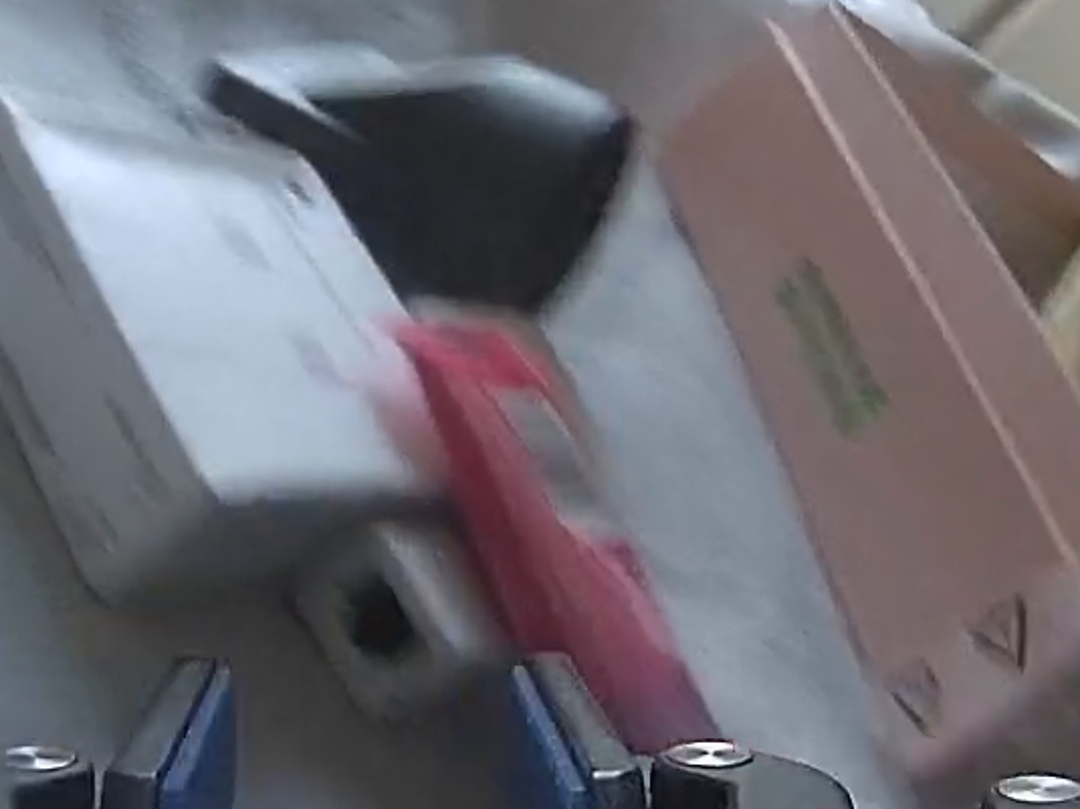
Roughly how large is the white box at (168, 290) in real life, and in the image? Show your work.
Actual size ≈ 6.9 cm
Edges: (92, 127), (299, 569)
Size in pixels = √((299 − 92)² + (569 − 127)²) = 488 px
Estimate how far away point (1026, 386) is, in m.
0.282
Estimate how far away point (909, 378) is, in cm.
30.9
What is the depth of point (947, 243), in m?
0.314
